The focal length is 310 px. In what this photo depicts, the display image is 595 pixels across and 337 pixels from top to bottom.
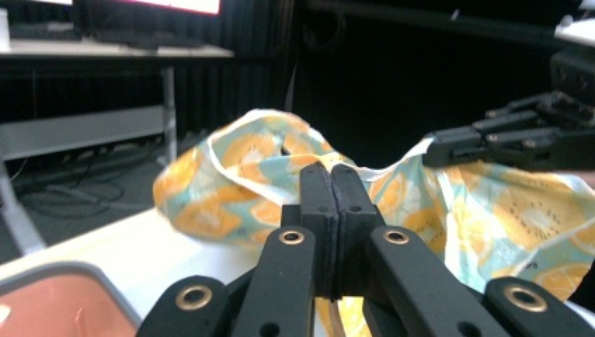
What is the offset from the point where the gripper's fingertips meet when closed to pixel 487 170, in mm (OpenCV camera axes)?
(130, -6, 108)

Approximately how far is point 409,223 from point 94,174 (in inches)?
79.31

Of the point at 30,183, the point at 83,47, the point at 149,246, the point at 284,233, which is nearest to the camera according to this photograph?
the point at 284,233

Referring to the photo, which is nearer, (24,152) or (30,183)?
(24,152)

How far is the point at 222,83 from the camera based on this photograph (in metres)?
2.277

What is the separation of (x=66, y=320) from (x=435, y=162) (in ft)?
1.085

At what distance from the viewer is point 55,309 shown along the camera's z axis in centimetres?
24.7

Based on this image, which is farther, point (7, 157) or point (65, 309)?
point (7, 157)

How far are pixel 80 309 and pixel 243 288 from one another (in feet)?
0.911

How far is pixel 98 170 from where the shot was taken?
6.001 feet

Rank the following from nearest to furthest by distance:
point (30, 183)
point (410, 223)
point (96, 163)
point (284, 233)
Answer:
point (284, 233)
point (410, 223)
point (30, 183)
point (96, 163)

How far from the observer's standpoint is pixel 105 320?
0.834 ft

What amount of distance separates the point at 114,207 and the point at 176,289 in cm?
178.6

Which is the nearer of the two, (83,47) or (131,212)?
(83,47)

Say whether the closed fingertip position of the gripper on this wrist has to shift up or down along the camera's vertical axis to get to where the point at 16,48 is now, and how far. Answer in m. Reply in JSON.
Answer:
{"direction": "up", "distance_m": 0.386}

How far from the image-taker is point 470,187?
0.225 metres

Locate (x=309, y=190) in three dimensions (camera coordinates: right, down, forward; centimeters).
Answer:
(0.4, 0.7, 9.4)

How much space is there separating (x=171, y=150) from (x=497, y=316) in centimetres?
204.2

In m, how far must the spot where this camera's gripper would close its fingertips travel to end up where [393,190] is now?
0.136

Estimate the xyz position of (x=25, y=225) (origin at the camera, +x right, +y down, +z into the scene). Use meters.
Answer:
(-1.218, 0.253, 1.354)

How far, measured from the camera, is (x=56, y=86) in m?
1.552

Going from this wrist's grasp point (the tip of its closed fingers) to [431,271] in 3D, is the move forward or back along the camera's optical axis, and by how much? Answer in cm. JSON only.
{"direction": "back", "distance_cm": 5.4}

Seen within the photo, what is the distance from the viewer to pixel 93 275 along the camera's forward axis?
0.240 meters

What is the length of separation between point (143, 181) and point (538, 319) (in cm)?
199.9

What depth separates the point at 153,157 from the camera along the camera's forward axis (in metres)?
2.055

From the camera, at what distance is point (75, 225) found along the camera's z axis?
142.1cm

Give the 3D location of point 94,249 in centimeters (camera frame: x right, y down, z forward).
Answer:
(-26.5, 10.5, 39.5)
